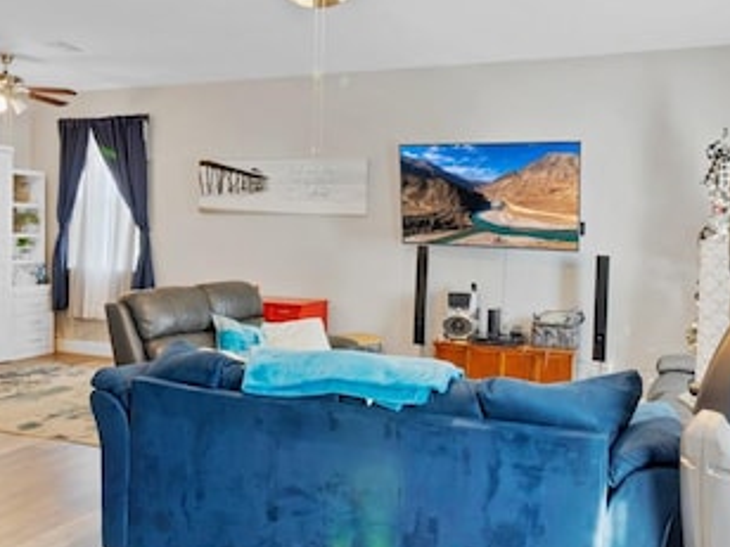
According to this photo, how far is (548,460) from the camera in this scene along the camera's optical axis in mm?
2188

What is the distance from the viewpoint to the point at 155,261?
719 centimetres

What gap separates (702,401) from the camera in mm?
1959

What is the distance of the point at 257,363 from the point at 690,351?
3869mm

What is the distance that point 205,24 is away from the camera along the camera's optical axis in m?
4.98

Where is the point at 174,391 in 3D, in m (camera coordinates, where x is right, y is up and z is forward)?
(-0.68, -0.42, 2.67)

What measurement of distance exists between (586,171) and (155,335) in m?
3.31

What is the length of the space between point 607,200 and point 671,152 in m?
0.53

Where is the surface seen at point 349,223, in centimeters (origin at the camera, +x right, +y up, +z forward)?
(-14, 42, 641)

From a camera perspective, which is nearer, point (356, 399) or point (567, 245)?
point (356, 399)

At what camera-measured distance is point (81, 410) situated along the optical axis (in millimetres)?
5199

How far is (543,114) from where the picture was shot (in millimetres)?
5759

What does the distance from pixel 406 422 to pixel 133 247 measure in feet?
18.2

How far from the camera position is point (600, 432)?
7.11 ft

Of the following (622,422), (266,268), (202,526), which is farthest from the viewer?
(266,268)

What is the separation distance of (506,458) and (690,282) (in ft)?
12.4

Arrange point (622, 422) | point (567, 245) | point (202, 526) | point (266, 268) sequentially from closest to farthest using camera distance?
point (622, 422)
point (202, 526)
point (567, 245)
point (266, 268)

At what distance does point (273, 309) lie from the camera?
6.11m

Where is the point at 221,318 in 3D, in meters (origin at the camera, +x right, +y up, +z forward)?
(-0.95, -0.30, 4.94)

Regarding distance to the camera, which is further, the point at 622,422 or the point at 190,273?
the point at 190,273

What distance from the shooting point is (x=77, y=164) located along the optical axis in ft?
24.3

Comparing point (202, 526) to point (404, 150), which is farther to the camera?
point (404, 150)

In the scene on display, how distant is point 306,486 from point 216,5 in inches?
126
